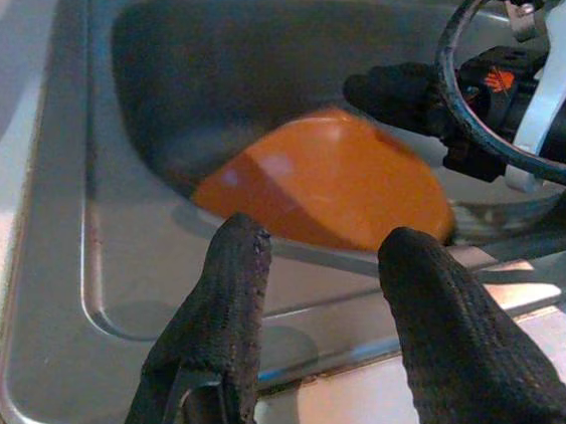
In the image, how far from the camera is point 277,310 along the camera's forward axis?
4.57 inches

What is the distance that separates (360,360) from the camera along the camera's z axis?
109 millimetres

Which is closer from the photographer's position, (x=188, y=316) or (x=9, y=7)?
(x=188, y=316)

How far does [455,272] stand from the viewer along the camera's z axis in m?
0.076

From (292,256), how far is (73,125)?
0.380 feet

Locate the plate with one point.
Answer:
(326, 183)

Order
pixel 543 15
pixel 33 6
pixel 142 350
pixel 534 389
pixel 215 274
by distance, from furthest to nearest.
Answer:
pixel 33 6 > pixel 543 15 > pixel 142 350 > pixel 215 274 > pixel 534 389

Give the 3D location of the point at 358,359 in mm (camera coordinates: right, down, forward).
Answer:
(21, 41, 109)

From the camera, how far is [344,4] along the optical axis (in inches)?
16.80

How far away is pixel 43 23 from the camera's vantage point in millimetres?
256

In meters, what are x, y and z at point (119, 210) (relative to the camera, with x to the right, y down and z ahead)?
(-0.056, 0.000, 0.139)

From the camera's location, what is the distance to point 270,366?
0.104 metres

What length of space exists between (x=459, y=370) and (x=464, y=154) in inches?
6.78

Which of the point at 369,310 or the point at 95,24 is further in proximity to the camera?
the point at 95,24

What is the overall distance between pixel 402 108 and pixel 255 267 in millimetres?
171

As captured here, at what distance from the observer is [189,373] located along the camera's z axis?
0.060m

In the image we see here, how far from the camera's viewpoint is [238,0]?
388mm
